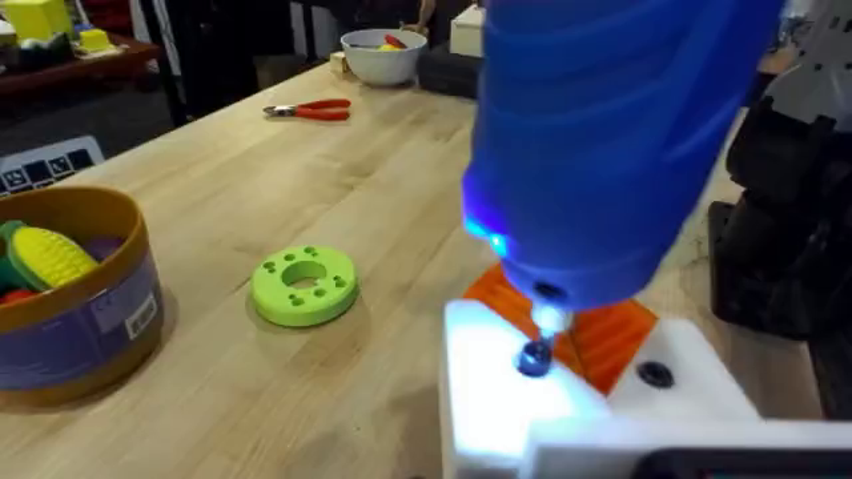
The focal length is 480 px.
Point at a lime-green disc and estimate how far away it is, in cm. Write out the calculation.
Position in the image: (304, 284)
Edges: (250, 286), (358, 286)
Span in the image = 358 - 250 = 108 px
Actual span: about 8.8 cm
Distance from the camera = focal length * actual span / span in the image = 480 * 8.8 / 108 = 39.1 cm
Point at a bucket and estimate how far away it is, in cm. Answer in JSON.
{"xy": [67, 319], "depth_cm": 28.9}
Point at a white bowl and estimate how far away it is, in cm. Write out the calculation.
Position in the image: (384, 56)
Edges: (345, 57), (417, 57)
Span in the image = 417 - 345 = 72 px
Actual span: about 12.4 cm
Distance from the camera = focal length * actual span / span in the image = 480 * 12.4 / 72 = 82.7 cm
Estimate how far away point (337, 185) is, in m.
0.58
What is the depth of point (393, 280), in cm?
44.0
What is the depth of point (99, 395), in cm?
33.4
